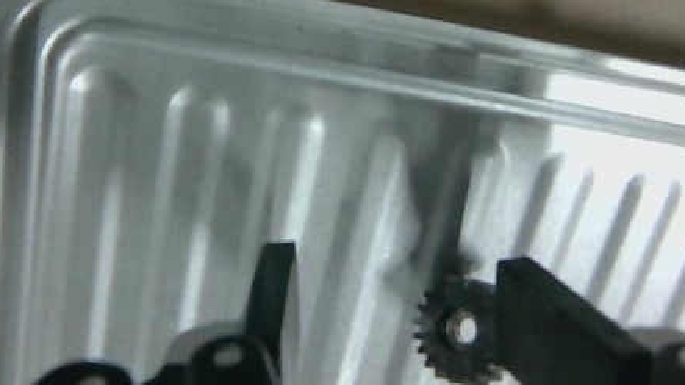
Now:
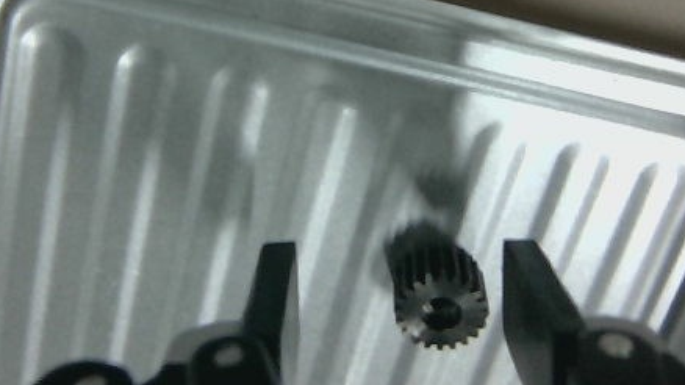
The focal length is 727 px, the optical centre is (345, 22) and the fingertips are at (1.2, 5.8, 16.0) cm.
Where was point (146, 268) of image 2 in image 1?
[202, 310]
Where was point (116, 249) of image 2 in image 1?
[172, 292]
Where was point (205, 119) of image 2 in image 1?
[260, 158]
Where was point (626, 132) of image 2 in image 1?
out of view
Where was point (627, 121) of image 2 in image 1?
out of view
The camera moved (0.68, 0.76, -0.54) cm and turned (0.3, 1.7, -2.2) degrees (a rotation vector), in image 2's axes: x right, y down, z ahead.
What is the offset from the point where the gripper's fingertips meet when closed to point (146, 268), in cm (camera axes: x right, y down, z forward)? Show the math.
In image 1: (202, 310)
Lens distortion: small
Without the rotation = (202, 310) rotated by (-0.3, -1.7, 2.2) degrees = (168, 310)
Parallax in y = 310 - 268 = 42 px
Pixels from centre = 310 - 22 = 288 px
Depth = (focal length * move down - pixels from centre * move ahead) / parallax = (727 * 0.76 - 288 * (-0.54)) / 42 = (552.52 - (-155.52)) / 42 = 708.04 / 42 = 16.9 cm
Right of the camera = (x - centre x) * depth / focal length = (146 - 345) * 16.9 / 727 = -4.6 cm
Down from the camera = (y - centre y) * depth / focal length = (268 - 22) * 16.9 / 727 = 5.7 cm
Offset = (right, down, depth) - fingertips = (-4.6, 5.7, 16.9) - (1.2, 5.8, 16.0) = (-5.8, -0.1, 0.9) cm
Between the fingers? no
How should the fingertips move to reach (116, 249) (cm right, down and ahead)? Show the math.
In image 1: (172, 292)
Lens distortion: small
Without the rotation = (172, 292) rotated by (-0.3, -1.7, 2.2) degrees = (138, 291)
Parallax in y = 291 - 249 = 42 px
Pixels from centre = 291 - 22 = 269 px
Depth = (focal length * move down - pixels from centre * move ahead) / parallax = (727 * 0.76 - 269 * (-0.54)) / 42 = (552.52 - (-145.26)) / 42 = 697.78 / 42 = 16.6 cm
Right of the camera = (x - centre x) * depth / focal length = (116 - 345) * 16.6 / 727 = -5.2 cm
Down from the camera = (y - centre y) * depth / focal length = (249 - 22) * 16.6 / 727 = 5.2 cm
Offset = (right, down, depth) - fingertips = (-5.2, 5.2, 16.6) - (1.2, 5.8, 16.0) = (-6.4, -0.6, 0.6) cm
Between the fingers? no
